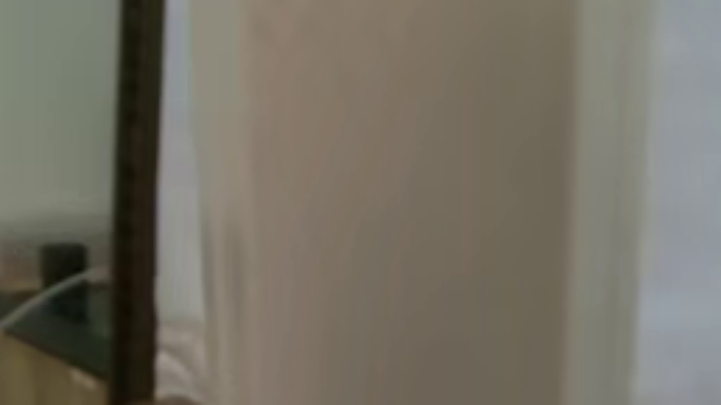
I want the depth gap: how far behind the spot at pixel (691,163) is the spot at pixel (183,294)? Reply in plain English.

Approximately 44.9 centimeters.

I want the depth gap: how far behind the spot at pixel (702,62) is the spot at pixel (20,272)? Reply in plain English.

Approximately 102.6 centimeters.

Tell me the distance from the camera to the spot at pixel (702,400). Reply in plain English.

The camera is 52.2 centimeters from the spot at pixel (702,400).

